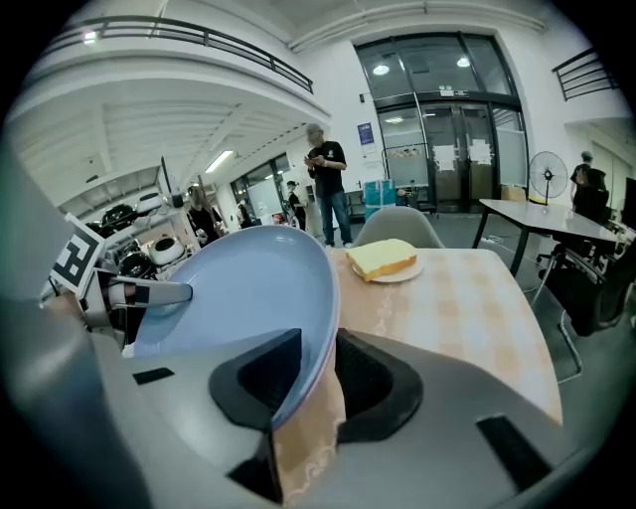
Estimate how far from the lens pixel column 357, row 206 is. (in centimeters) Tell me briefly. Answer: The z-distance from the camera to pixel column 357, row 206 is 329.8 centimeters.
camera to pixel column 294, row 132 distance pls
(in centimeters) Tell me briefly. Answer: Pixel column 294, row 132 lies at roughly 305.3 centimeters from the camera.
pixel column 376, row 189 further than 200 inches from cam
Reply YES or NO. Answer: NO
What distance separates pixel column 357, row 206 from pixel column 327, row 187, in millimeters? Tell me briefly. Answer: The distance from pixel column 357, row 206 to pixel column 327, row 187 is 1837 millimeters.
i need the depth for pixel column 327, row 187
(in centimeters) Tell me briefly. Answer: Pixel column 327, row 187 lies at roughly 166.4 centimeters from the camera.
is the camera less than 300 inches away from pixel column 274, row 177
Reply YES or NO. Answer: YES
